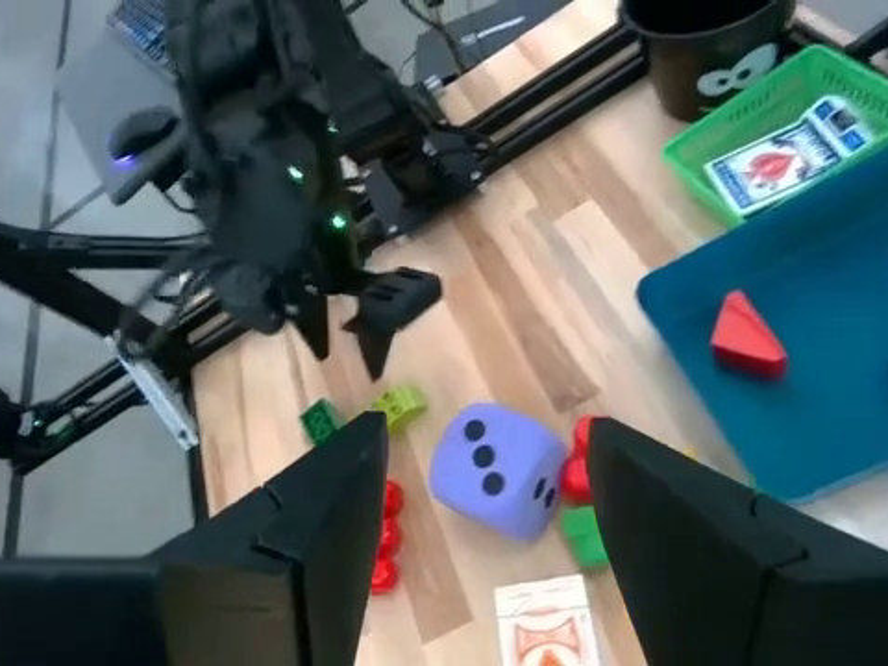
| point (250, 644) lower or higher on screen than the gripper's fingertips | Lower |
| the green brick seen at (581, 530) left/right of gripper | Right |
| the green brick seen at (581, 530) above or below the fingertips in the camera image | Below |
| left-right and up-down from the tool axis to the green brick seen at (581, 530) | Right by 9.6 centimeters, down by 22.3 centimeters |
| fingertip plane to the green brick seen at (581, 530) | 25.5 centimeters |
